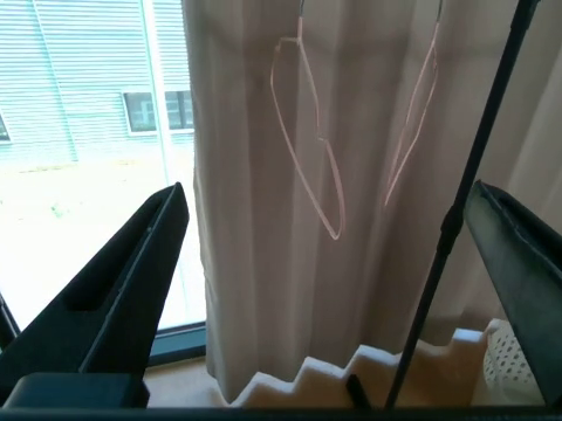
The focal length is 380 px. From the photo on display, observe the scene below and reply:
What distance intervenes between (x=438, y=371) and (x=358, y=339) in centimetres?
35.1

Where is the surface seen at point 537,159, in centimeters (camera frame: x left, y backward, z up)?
(-67.7, -97.4, 13.4)

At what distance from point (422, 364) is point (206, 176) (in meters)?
1.100

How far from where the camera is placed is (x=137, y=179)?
3.344 ft

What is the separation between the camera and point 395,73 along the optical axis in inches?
29.32

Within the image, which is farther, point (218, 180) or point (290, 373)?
point (290, 373)

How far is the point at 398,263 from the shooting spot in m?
1.129

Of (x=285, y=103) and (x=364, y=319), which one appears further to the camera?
(x=364, y=319)

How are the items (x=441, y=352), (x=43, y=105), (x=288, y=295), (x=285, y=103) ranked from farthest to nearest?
(x=441, y=352) → (x=288, y=295) → (x=43, y=105) → (x=285, y=103)

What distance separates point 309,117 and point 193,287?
770 millimetres

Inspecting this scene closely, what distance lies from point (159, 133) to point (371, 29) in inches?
21.71

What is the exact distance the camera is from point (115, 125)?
0.926m

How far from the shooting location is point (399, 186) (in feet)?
3.184

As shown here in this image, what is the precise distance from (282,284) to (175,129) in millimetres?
480

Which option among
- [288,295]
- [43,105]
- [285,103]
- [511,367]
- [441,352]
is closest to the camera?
[285,103]

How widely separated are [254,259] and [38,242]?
592 millimetres

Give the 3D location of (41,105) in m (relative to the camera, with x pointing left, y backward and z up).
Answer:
(0.522, -0.868, 0.230)

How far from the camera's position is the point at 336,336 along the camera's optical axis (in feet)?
4.044

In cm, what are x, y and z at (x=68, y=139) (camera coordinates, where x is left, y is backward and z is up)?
(49.4, -92.4, 16.6)

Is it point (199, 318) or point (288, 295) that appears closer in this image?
point (288, 295)

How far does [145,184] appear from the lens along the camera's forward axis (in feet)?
3.387

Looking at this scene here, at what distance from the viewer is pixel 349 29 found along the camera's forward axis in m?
0.687

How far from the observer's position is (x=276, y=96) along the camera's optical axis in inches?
28.26
